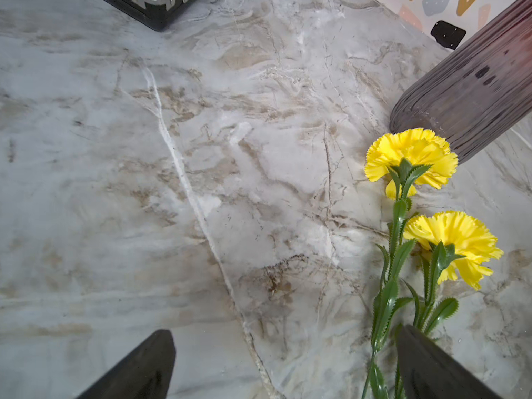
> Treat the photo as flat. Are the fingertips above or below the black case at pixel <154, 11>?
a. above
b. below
b
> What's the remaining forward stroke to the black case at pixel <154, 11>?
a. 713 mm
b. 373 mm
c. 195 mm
c
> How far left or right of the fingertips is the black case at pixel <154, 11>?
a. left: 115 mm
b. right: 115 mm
a
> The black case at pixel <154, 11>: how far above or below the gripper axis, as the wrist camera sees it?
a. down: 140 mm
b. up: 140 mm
b
